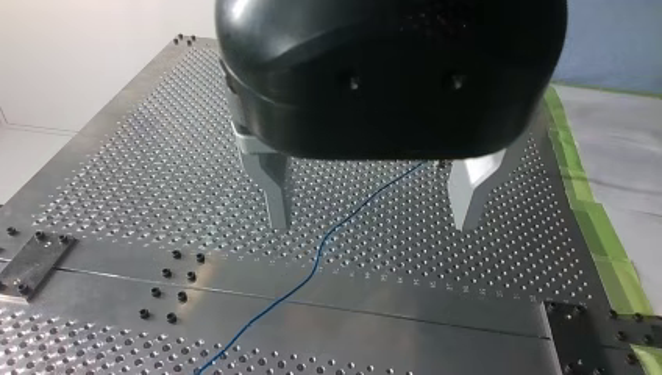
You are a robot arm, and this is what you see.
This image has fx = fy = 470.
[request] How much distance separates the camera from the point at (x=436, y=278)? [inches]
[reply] about 23.1 in
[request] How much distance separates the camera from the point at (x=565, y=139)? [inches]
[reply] about 33.9 in
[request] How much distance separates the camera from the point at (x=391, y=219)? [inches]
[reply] about 26.2 in
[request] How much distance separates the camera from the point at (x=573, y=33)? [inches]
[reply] about 47.6 in
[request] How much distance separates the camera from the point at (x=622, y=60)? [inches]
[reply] about 45.0 in
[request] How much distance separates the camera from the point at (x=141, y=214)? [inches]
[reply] about 25.2 in
